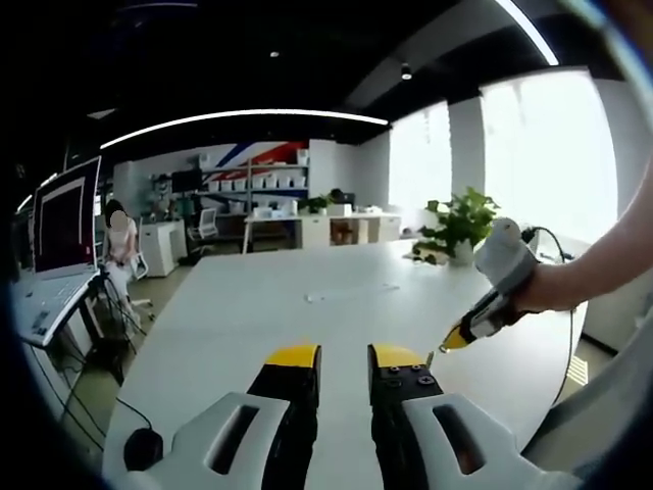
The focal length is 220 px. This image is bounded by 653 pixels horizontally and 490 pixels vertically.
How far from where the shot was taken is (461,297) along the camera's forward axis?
1.896ft

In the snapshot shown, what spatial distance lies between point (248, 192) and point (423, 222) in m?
4.231

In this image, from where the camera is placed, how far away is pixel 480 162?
2149 millimetres

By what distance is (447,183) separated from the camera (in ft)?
9.532

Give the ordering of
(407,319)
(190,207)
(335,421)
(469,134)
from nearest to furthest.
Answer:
(335,421), (407,319), (469,134), (190,207)

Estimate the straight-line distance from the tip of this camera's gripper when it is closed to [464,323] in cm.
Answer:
22.0

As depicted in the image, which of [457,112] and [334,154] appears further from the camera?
[334,154]

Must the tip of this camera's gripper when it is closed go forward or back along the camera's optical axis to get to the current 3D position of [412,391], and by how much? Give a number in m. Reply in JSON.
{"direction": "back", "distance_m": 0.060}

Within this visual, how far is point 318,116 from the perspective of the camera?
4472 mm

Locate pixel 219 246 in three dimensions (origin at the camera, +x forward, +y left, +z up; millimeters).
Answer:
(4182, 2633, 54)

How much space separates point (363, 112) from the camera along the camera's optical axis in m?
3.980

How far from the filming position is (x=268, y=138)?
4994 millimetres

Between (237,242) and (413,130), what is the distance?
14.234 ft

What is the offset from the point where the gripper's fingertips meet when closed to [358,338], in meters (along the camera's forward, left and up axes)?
(0.294, -0.039, -0.133)

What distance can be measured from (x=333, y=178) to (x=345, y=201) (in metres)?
2.274

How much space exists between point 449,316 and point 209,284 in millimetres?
756

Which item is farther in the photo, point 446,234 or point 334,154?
point 334,154

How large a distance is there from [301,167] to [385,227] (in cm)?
325.3

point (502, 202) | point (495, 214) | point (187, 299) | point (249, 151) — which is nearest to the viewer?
point (187, 299)

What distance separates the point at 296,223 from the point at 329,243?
25.95 inches

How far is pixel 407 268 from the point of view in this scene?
0.847 metres

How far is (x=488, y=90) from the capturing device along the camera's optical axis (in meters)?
1.646

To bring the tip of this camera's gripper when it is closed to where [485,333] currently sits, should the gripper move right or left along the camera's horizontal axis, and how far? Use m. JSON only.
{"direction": "right", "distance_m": 0.183}

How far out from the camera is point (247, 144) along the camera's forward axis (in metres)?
4.952

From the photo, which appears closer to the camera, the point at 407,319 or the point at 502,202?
the point at 407,319

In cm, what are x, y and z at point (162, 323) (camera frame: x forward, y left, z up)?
(38.7, 45.6, -18.9)

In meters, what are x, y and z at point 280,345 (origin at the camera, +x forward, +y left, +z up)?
(0.388, 0.121, -0.191)
